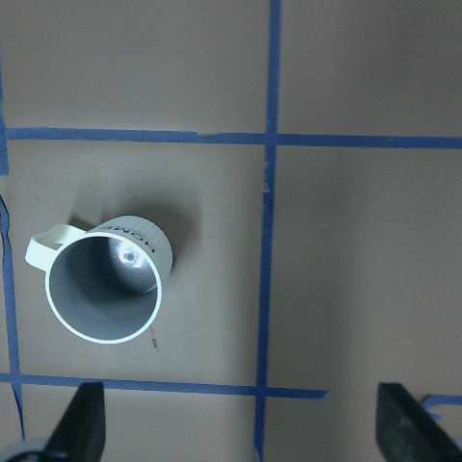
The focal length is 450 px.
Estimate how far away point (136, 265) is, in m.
0.38
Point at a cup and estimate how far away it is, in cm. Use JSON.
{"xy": [107, 271], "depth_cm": 36.9}
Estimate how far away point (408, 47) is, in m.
0.32
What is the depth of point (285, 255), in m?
0.36
